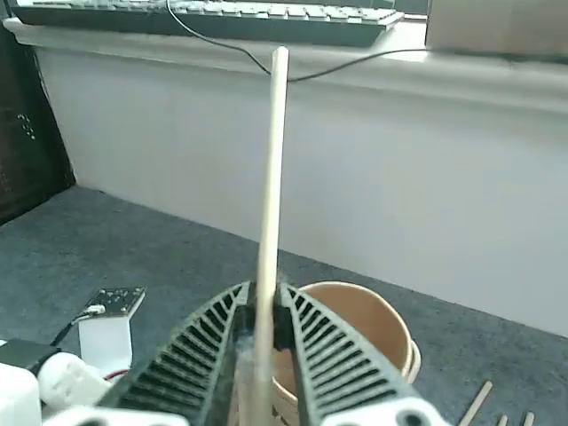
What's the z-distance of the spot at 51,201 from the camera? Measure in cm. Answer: 70cm
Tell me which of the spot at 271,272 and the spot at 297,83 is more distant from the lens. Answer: The spot at 297,83
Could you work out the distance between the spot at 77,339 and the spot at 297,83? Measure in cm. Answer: 37cm
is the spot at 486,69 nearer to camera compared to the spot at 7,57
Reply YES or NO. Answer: YES
